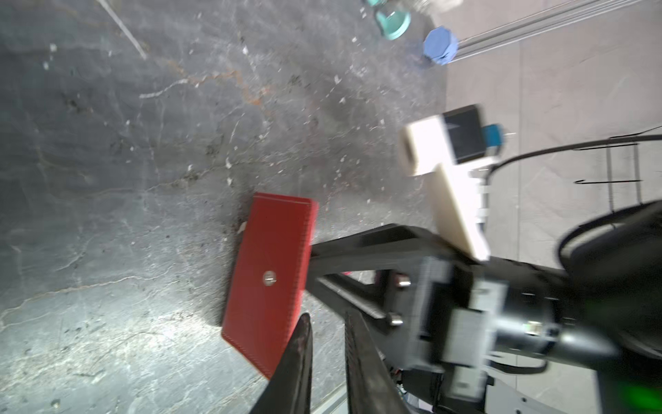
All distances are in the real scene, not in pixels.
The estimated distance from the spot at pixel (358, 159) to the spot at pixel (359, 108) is 2.7 inches.
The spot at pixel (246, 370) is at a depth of 8.0 inches.
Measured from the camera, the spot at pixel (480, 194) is 5.8 inches away.
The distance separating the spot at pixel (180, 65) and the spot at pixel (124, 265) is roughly 5.1 inches.
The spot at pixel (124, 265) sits 5.5 inches from the camera.
